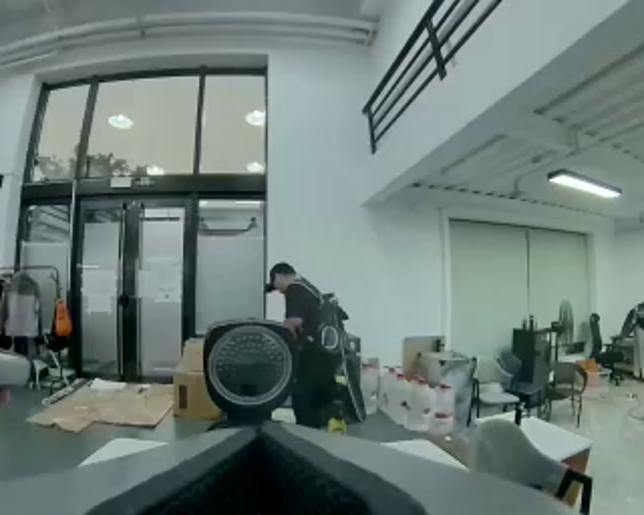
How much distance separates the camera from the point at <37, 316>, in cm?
259.2 centimetres.
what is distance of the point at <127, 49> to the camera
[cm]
312.5 centimetres.
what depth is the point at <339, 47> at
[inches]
155.4 inches.
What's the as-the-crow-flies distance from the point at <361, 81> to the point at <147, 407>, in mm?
4801 millimetres.
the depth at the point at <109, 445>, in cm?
76.1 centimetres.
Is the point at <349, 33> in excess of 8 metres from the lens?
No.
